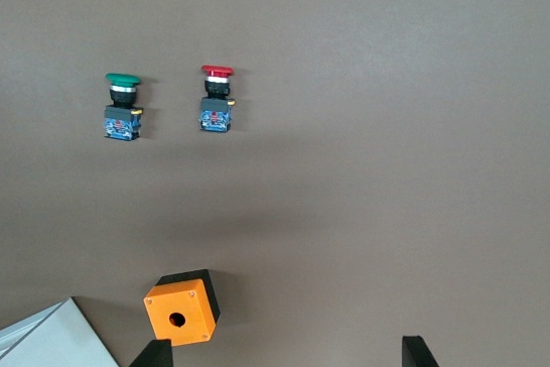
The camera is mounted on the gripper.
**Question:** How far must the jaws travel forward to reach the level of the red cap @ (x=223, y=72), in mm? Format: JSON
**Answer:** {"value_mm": 321}

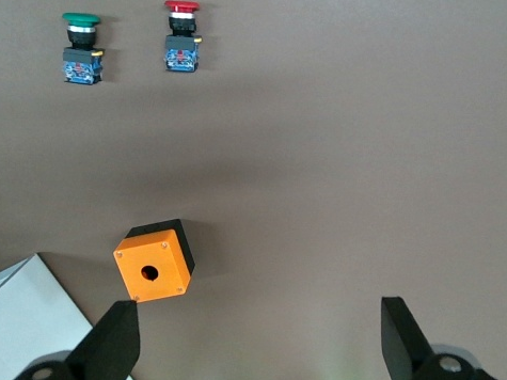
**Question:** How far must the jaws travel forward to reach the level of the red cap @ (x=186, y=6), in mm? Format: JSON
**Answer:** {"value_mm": 315}

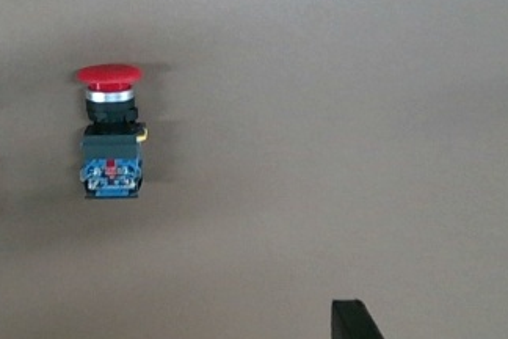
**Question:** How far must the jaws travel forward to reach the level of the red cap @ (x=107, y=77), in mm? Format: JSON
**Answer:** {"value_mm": 198}

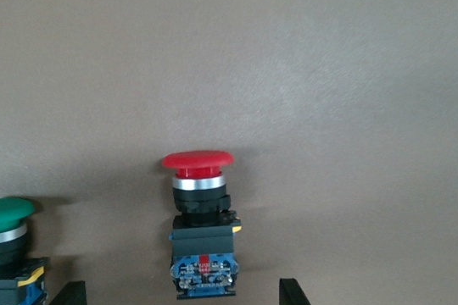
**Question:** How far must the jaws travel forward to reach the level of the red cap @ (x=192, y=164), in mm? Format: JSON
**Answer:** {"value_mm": 11}

